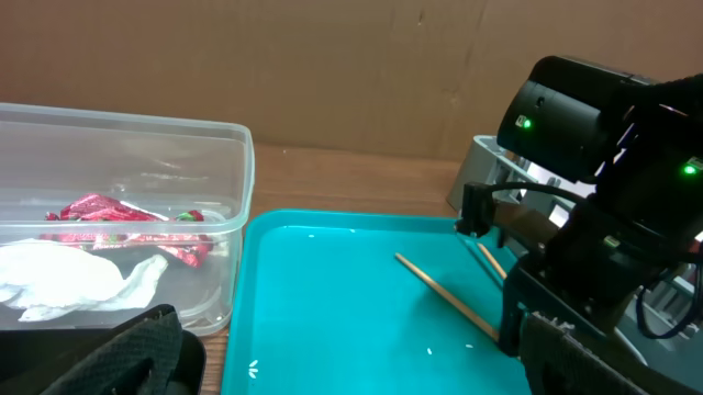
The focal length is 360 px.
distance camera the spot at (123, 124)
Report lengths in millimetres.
Looks like 338 mm.
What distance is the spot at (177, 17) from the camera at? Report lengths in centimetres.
48.5 cm, roughly.
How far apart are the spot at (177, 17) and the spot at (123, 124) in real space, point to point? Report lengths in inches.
Just about 9.1 in.
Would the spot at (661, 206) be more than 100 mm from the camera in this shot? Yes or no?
yes
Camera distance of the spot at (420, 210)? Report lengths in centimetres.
Somewhere near 49.7 cm.
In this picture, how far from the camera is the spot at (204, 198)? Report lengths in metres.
That's 0.395 m.
